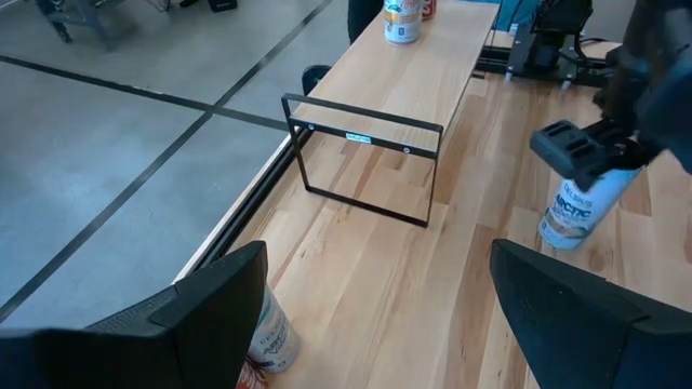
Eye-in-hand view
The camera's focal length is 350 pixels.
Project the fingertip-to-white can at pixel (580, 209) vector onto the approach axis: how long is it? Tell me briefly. 27.1 centimetres more.
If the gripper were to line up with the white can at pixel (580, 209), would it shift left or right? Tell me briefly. I'd say right.
